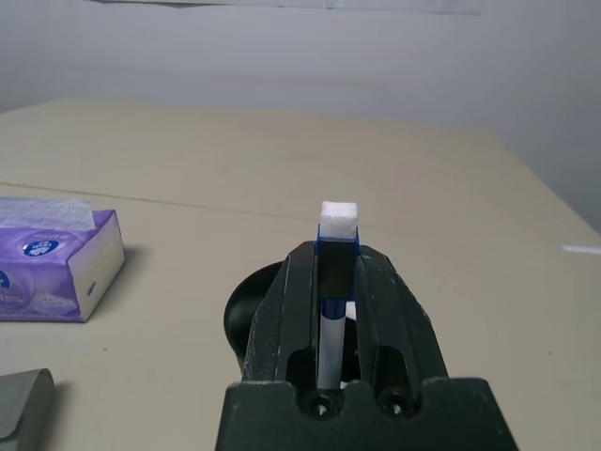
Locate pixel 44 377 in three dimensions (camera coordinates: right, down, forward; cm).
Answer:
(-16.6, 10.0, 24.0)

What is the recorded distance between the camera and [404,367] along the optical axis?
7.4 cm

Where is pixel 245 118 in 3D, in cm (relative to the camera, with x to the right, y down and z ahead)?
(-13.5, -28.4, 98.7)

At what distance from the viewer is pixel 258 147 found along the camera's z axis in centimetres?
77.5

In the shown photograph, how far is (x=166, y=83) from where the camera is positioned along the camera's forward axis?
1173 millimetres

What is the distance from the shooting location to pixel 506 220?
1.754 ft

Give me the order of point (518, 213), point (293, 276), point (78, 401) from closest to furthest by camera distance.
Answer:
point (293, 276) → point (78, 401) → point (518, 213)

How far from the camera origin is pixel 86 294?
12.53 inches

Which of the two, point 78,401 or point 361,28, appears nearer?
point 78,401

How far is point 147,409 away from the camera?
25.1 centimetres

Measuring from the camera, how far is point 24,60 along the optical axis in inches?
48.28

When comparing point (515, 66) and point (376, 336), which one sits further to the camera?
point (515, 66)

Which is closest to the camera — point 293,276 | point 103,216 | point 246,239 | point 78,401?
point 293,276

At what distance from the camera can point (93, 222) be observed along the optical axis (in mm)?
326

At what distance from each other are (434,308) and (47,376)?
0.323 meters

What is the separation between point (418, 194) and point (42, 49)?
1.302m

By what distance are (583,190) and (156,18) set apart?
1.387 meters

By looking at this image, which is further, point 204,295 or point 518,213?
point 518,213

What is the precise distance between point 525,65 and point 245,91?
78.3 cm

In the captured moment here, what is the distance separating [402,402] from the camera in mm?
66

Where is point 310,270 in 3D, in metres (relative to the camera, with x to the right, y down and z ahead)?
(0.004, 0.013, 0.105)

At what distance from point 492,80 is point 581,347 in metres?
0.894

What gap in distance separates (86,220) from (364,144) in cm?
63.8
